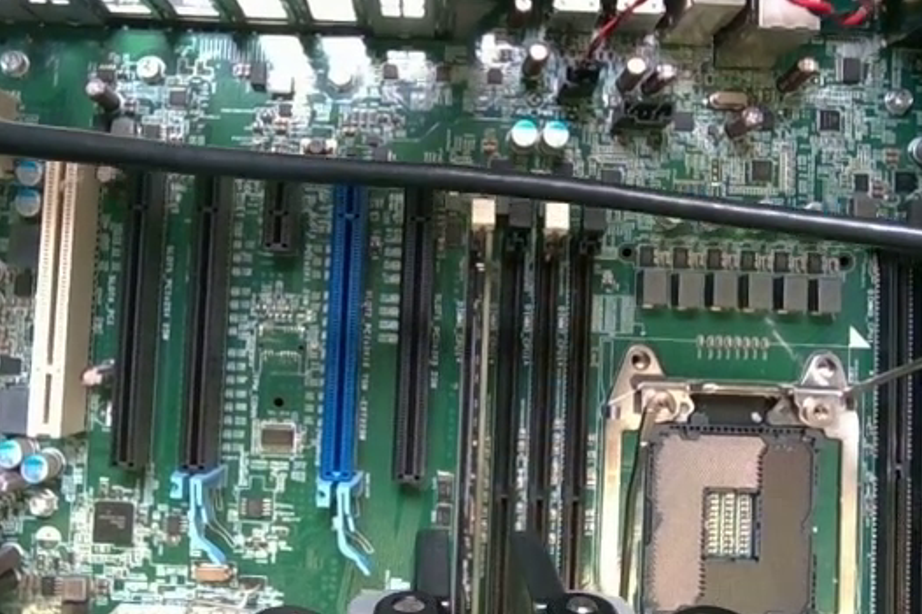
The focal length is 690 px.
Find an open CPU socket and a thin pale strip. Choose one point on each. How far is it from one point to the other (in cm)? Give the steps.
Open CPU socket: at (731, 500), depth ≈ 20.2 cm
Thin pale strip: at (479, 395), depth ≈ 20.4 cm
Offset in the image plane ≈ 8.1 cm
Depth offset = 20.4 - 20.2 = 0.2 cm
Total distance = sqrt(offset in the image plane^2 + depth offset^2) = sqrt(8.1^2 + 0.2^2) = 8.1 cm
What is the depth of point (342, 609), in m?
0.202
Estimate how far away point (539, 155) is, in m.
0.209
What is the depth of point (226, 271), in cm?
20.6
